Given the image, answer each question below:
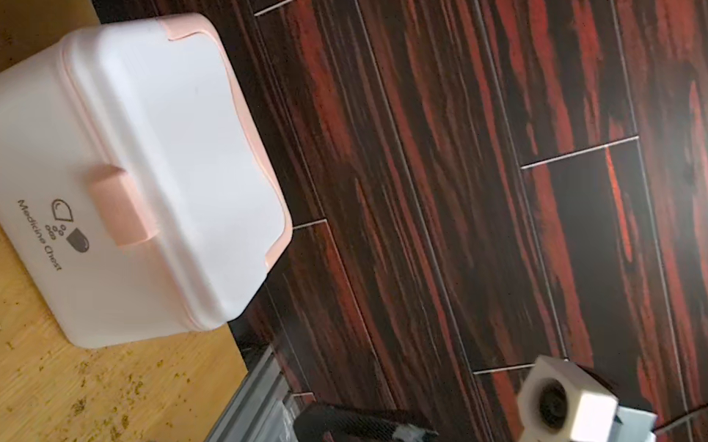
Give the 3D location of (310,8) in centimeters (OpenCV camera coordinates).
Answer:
(-4.4, -20.3, 49.2)

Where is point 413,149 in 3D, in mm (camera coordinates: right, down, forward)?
(63, -71, 519)

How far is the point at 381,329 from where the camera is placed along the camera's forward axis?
2.011 ft

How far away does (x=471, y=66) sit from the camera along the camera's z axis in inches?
18.68

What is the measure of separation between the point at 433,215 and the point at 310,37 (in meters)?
0.221

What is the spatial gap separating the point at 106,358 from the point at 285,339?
0.833 ft

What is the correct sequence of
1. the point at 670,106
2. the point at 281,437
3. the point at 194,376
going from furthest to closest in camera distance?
the point at 281,437
the point at 194,376
the point at 670,106

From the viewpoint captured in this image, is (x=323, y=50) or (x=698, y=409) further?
(x=698, y=409)

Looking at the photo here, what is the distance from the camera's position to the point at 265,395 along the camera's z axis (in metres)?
0.635

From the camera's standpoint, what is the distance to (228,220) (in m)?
0.374

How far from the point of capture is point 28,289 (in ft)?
1.262

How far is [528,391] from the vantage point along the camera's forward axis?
24.7cm

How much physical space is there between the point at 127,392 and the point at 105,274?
0.149m

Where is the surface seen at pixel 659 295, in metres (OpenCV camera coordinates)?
(0.314, 0.070, 0.517)

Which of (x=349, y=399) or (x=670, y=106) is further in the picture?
(x=349, y=399)

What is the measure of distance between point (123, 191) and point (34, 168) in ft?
0.235

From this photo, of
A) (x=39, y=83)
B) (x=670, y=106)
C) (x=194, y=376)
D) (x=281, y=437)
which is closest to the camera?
(x=39, y=83)

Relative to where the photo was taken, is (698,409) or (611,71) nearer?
(611,71)

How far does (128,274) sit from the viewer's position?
34.8cm

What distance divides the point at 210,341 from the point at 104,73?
1.144 ft

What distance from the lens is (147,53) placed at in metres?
0.323

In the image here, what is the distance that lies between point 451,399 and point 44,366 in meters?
0.443

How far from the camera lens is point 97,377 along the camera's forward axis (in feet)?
1.403
